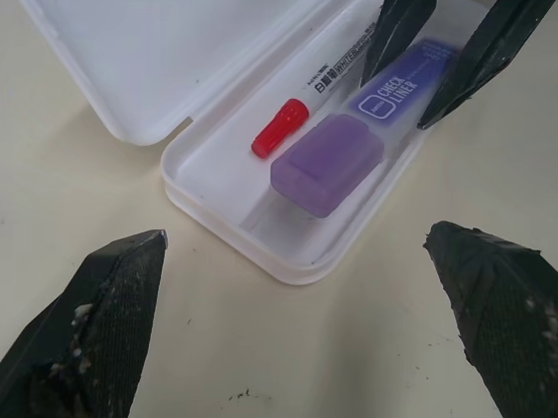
Q1. Looking at this photo, what's the depth of the spot at pixel [304, 412] (metres)? Answer in a sentence.
A1. The distance between the camera and the spot at pixel [304, 412] comes out to 0.139 m.

Q2. From where the camera is, is the red marker located at [280, 128] the more distant one compared to the spot at pixel [245, 378]?
A2. Yes

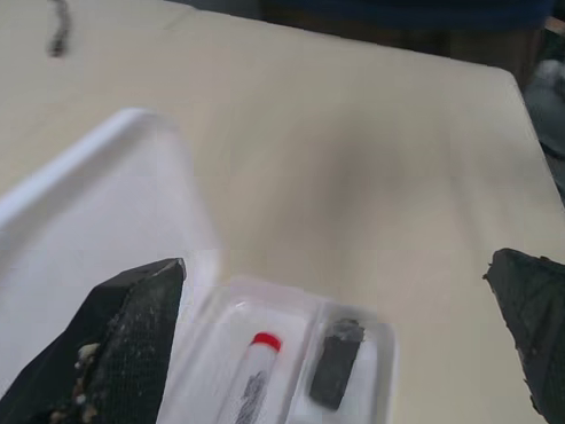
Q3. Looking at this photo, what's the depth of the red marker located at [240, 415] (metres)? Answer in a sentence.
A3. The distance between the camera and the red marker located at [240, 415] comes out to 0.184 m.

Q4. From where the camera is, is the spot at pixel [169, 351] the more distant one compared to the spot at pixel [351, 360]?
A4. No

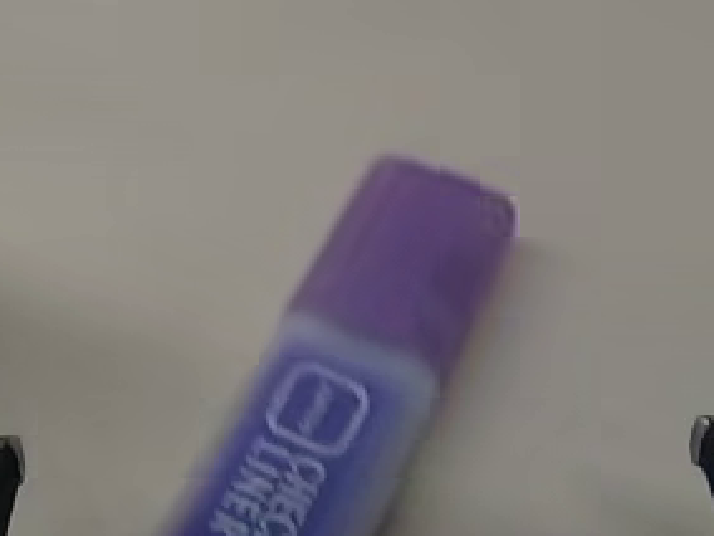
Q5. Looking at this photo, what's the depth of the purple marker located at [275, 524] (metres)? Answer in a sentence.
A5. The distance between the camera and the purple marker located at [275, 524] comes out to 0.119 m.

Q6. From where the camera is, is the spot at pixel [456, 426] the more distant one compared to the spot at pixel [285, 479]?
A6. Yes

